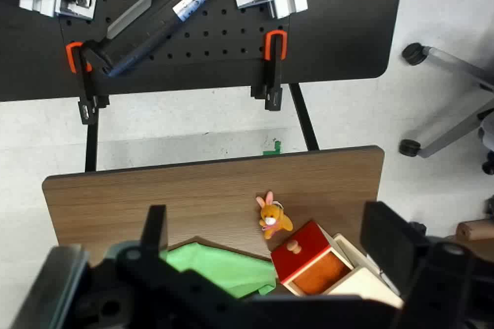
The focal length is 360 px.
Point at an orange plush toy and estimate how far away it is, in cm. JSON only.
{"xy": [276, 221], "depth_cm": 66.7}
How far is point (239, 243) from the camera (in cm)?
73.7
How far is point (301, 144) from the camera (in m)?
1.386
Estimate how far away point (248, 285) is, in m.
0.789
